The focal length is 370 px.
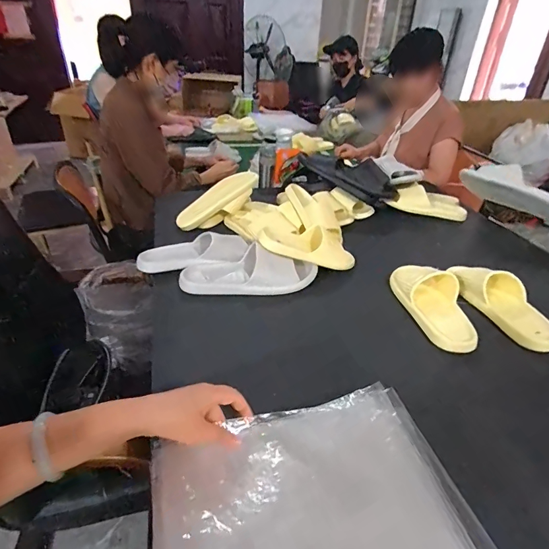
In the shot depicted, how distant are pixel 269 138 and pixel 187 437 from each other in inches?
92.32

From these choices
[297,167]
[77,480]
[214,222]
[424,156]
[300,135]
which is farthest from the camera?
[300,135]

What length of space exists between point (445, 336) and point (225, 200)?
0.65 meters

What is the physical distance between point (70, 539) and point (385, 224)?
1.29 metres

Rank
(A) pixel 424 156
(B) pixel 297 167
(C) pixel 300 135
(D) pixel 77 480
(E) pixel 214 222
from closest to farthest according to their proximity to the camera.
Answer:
(D) pixel 77 480 → (E) pixel 214 222 → (B) pixel 297 167 → (A) pixel 424 156 → (C) pixel 300 135

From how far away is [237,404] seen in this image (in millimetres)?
461

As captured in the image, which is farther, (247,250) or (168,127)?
(168,127)

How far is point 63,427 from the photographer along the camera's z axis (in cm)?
38.8

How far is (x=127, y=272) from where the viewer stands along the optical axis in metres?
1.08

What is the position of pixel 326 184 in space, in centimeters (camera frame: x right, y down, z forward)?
(16.6, -28.6, 117.9)

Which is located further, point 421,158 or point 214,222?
point 421,158

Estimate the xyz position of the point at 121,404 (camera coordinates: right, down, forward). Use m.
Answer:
(-0.167, 0.143, 0.407)

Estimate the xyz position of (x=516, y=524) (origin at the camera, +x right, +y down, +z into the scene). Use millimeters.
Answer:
(291, 301, 447)

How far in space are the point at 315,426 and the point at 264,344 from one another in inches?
13.91

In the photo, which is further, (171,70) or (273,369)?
(171,70)

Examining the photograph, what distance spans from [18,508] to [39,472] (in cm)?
50.1

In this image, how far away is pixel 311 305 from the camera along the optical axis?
2.594 ft

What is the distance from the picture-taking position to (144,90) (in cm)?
136.6

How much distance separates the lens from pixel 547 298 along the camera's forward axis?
99.8cm

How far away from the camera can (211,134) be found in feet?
8.76

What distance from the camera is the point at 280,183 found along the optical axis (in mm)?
1400

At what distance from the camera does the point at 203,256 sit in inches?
32.42

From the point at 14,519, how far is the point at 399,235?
1134 mm
